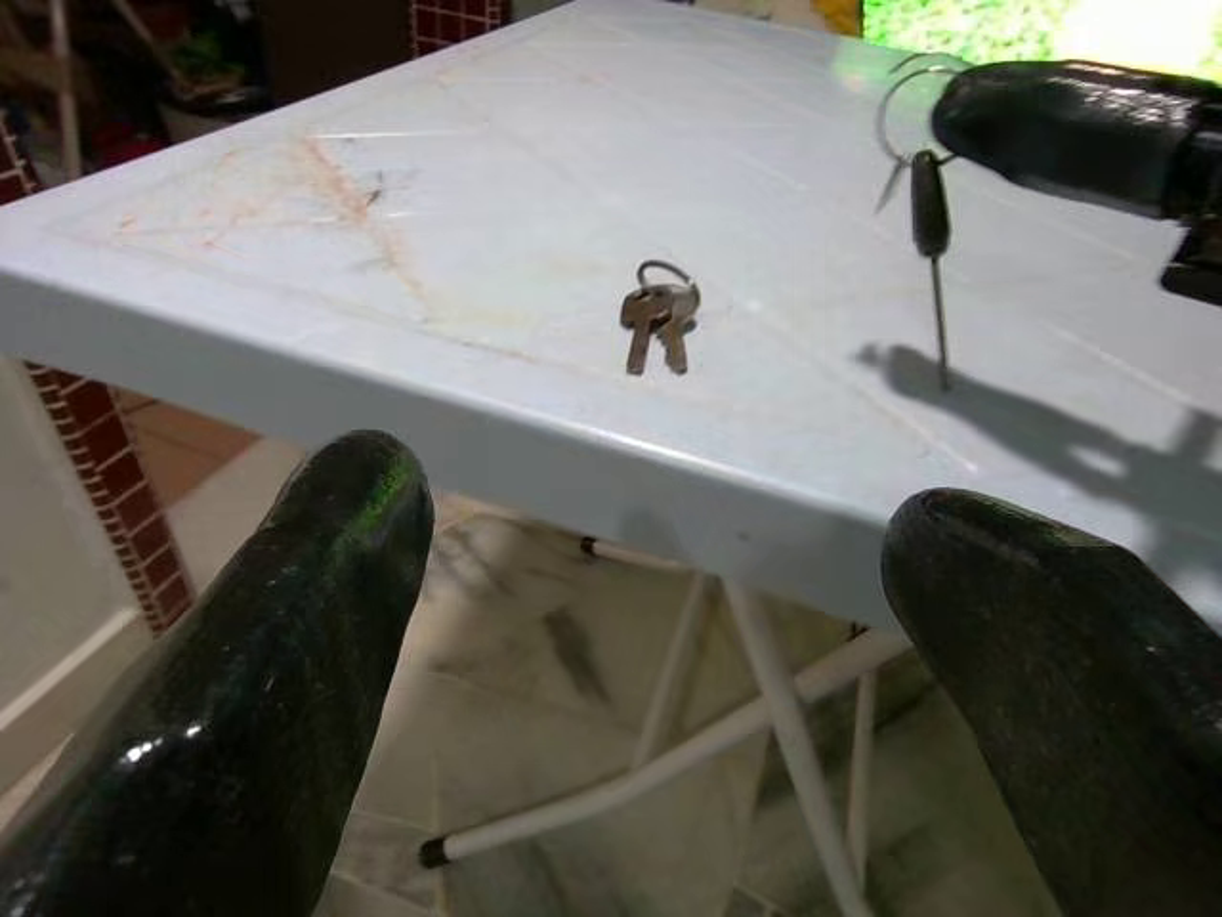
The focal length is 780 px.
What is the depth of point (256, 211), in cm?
33.5
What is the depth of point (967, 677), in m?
0.084
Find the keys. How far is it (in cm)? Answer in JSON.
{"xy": [661, 318], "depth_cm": 28.6}
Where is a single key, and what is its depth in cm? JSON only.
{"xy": [927, 201], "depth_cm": 23.8}
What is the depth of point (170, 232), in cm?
31.3
